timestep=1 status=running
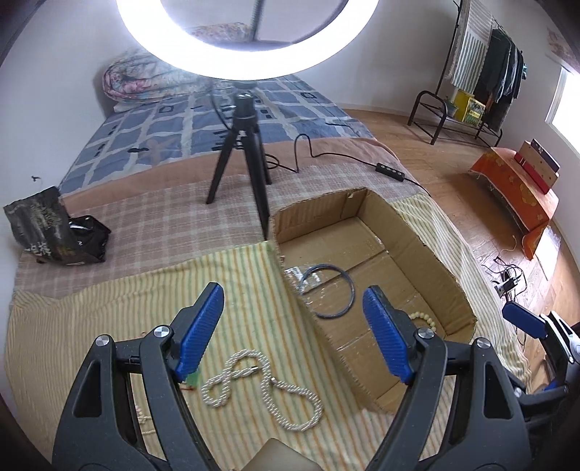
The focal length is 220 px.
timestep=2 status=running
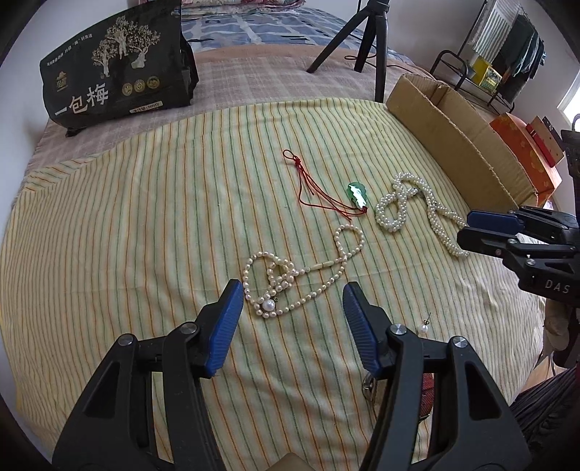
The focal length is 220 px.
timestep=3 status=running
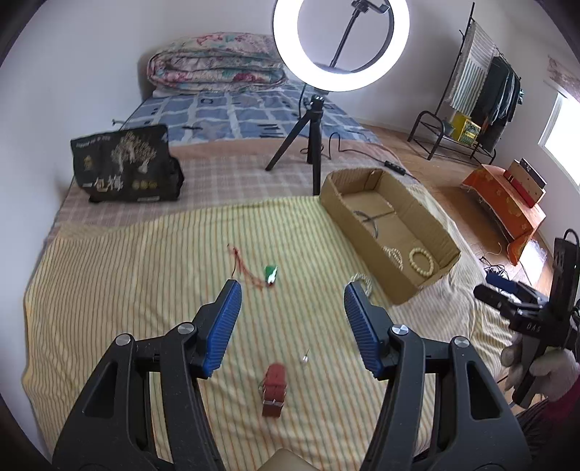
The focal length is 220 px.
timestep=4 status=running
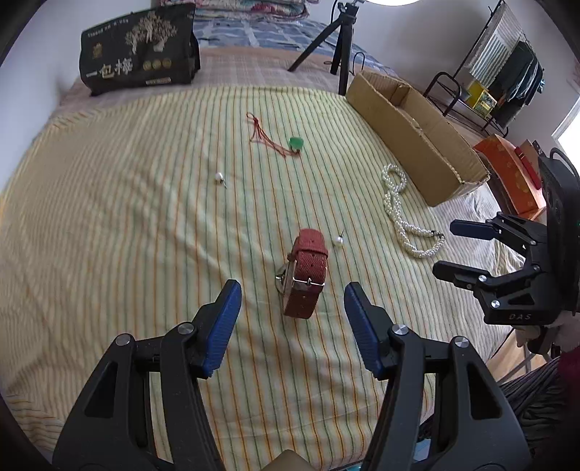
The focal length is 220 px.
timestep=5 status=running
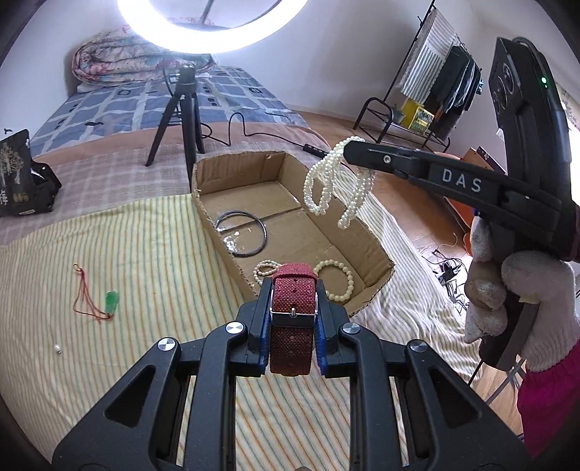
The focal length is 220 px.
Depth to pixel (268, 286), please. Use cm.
11 centimeters
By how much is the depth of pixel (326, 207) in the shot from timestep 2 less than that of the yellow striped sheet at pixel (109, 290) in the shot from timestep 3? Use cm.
6 centimeters
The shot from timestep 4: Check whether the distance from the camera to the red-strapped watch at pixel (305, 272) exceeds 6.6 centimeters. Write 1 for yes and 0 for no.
1
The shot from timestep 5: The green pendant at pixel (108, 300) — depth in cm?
18 centimeters
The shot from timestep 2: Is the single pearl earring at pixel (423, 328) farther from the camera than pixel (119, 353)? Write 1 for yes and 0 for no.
1
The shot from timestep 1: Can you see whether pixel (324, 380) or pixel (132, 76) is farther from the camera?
pixel (132, 76)
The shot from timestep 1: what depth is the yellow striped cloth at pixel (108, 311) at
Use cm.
21 centimeters
